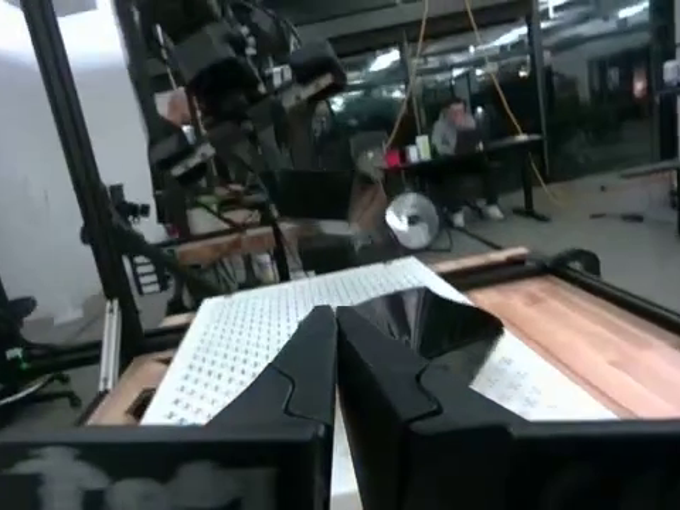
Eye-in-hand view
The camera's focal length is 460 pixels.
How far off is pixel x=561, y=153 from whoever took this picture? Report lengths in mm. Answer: 4748 millimetres
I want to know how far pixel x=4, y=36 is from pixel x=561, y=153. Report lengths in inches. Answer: 190.9 inches
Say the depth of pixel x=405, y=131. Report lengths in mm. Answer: 4518 millimetres
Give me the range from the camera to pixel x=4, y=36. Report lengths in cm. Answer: 297.9 centimetres
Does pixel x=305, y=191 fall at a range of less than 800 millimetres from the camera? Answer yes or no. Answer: Yes
